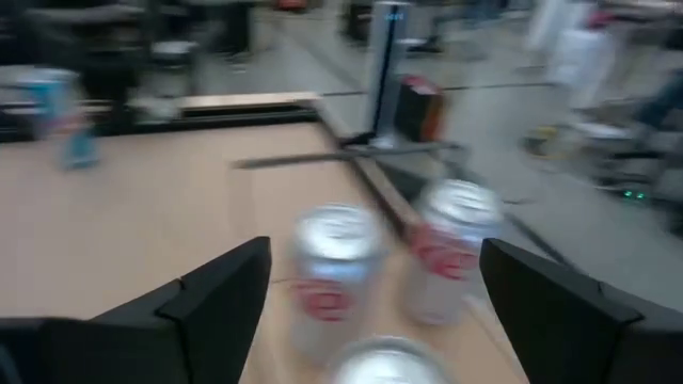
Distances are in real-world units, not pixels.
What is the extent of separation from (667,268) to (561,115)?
2.077 metres

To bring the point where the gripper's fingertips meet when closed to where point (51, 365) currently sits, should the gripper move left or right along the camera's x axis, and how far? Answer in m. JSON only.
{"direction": "left", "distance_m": 0.042}

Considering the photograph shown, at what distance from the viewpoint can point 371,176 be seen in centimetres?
56.2

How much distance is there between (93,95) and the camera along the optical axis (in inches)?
22.68

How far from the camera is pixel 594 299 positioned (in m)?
0.067

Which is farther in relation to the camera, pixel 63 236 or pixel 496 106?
pixel 496 106

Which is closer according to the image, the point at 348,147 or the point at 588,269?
the point at 348,147

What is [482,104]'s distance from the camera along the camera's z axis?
342.4cm

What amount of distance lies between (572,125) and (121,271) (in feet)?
11.057

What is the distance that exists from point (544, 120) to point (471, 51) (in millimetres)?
1865

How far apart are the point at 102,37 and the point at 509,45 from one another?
547.5 centimetres

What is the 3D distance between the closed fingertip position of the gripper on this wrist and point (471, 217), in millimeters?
160

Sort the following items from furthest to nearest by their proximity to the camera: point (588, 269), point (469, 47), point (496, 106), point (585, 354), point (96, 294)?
point (469, 47) > point (496, 106) > point (588, 269) > point (96, 294) > point (585, 354)

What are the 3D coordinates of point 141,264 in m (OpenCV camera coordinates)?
(-0.234, 0.079, 0.391)

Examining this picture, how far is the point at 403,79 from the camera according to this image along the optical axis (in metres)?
2.507

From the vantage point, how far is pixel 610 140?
264.6 centimetres

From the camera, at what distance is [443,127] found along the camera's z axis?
9.288 ft

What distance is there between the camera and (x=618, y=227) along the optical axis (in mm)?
1878

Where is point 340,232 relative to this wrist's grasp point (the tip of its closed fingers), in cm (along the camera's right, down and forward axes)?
(-1.4, 0.5, 11.5)

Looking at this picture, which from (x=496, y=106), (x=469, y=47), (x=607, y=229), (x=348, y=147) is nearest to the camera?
(x=348, y=147)

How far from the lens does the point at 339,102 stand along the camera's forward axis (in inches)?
116.57

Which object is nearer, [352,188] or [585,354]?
[585,354]

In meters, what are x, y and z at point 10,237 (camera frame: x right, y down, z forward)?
(-0.398, 0.050, 0.404)

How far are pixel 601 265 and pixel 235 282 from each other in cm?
198.1

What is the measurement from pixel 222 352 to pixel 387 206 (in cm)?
43.7

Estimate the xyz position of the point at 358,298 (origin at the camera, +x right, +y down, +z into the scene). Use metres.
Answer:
(0.007, 0.066, 0.221)

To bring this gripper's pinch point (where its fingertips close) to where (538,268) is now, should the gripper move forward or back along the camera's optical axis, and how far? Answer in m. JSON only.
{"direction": "back", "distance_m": 0.027}
